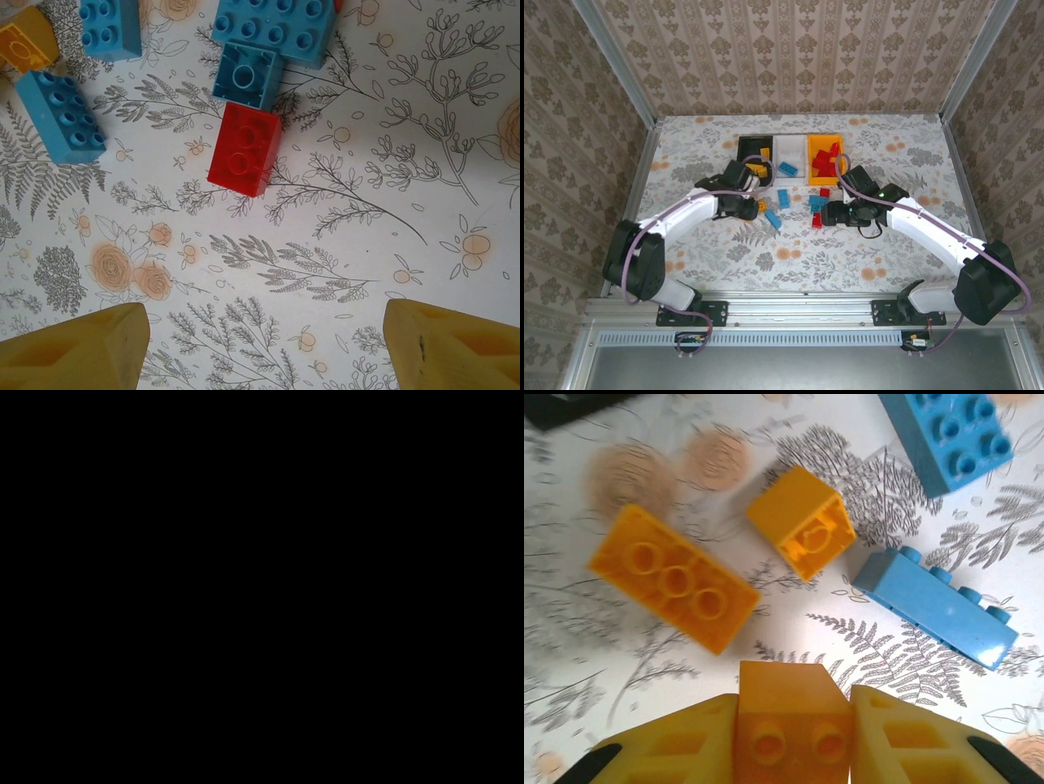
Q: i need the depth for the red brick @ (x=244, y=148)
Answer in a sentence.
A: The depth at the red brick @ (x=244, y=148) is 0.181m.
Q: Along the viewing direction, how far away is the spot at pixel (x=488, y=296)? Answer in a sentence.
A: The spot at pixel (x=488, y=296) is at a depth of 0.171m.
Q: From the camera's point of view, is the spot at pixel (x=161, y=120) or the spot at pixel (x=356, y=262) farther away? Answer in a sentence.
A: From the camera's viewpoint, the farther of the spot at pixel (x=356, y=262) and the spot at pixel (x=161, y=120) is the spot at pixel (x=161, y=120).
